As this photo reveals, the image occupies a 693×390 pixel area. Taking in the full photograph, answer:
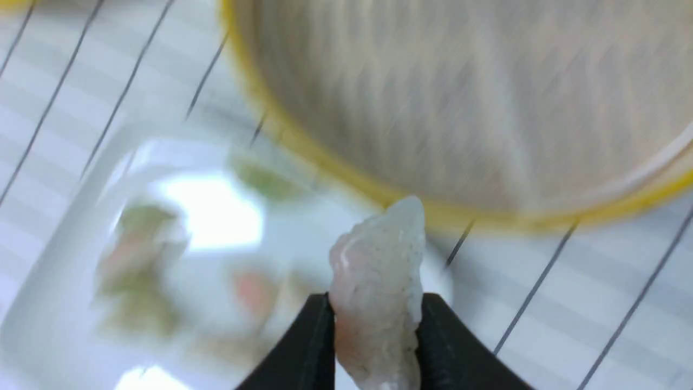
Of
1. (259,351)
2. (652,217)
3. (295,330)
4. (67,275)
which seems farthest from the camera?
(67,275)

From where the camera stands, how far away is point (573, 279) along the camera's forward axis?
273 millimetres

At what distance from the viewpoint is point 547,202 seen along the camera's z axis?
0.808 feet

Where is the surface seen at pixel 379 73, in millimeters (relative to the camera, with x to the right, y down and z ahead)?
(13, -72, 269)

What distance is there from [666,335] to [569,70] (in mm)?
151

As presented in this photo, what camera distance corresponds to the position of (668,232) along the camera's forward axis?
26.6cm

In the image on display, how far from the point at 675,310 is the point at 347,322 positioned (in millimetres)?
229

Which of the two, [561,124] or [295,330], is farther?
[561,124]

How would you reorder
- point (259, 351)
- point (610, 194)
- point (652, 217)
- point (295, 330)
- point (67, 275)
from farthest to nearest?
1. point (67, 275)
2. point (259, 351)
3. point (652, 217)
4. point (610, 194)
5. point (295, 330)

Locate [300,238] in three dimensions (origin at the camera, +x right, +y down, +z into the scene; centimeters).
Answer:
(-3.4, 2.1, 29.8)

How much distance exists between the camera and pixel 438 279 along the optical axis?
281 mm

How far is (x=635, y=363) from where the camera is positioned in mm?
267

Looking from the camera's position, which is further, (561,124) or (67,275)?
(67,275)

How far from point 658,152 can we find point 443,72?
11.2 cm

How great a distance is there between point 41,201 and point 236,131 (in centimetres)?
15.4

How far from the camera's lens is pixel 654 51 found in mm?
240

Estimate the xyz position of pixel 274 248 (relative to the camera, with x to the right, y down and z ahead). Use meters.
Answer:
(-0.051, 0.028, 0.303)

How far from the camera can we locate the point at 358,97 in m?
0.271

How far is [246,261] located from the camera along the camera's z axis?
30.8 centimetres

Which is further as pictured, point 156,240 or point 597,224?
point 156,240

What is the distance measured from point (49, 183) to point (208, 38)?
0.505 ft

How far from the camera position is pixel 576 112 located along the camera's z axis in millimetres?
249

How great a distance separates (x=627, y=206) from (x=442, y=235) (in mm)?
96
